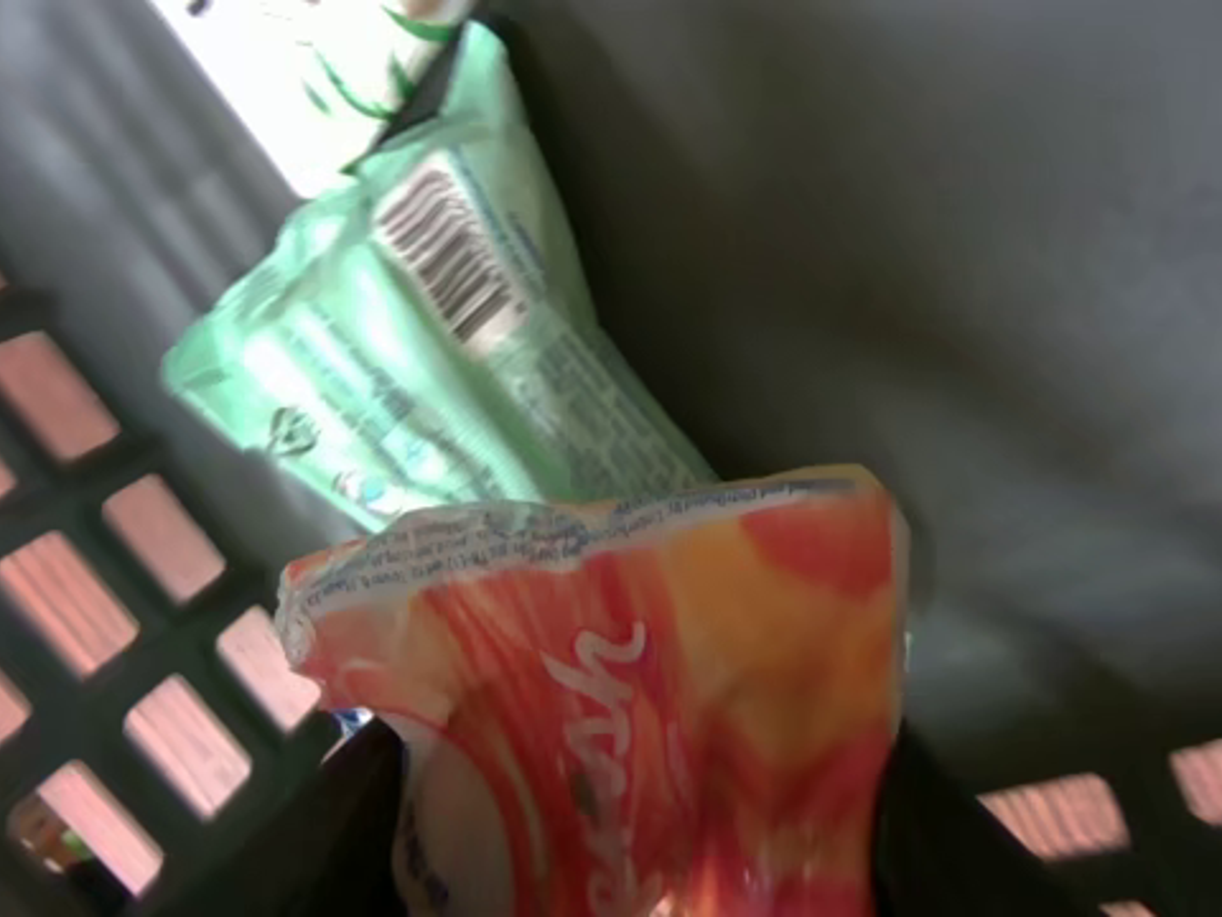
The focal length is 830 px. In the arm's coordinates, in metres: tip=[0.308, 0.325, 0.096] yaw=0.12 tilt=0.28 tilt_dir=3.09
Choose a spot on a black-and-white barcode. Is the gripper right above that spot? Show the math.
Black-and-white barcode: pixel (454, 255)
Going straight down, the gripper lands at: (711, 499)
Error right in the image ≈ -0.040 m
Error up in the image ≈ 0.047 m
Image right, in the arm's axes = (cos(yaw), sin(yaw)) = (cos(0.12), sin(0.12)) = (0.993, 0.120)
Image up, in the arm's axes = (-sin(yaw), cos(yaw)) = (-0.120, 0.993)
Move = error right × image right + error up × image up = -0.040 × (0.993, 0.120) + 0.047 × (-0.120, 0.993) = (-0.045, 0.042) m
Goal = tip + move = (0.308, 0.325) + (-0.045, 0.042) = (0.263, 0.367) m
Distance to move = √((-0.045)² + 0.042²) = 0.062 m
Lined up (within 0.02 m)? 0.062 ≥ 0.02, so no
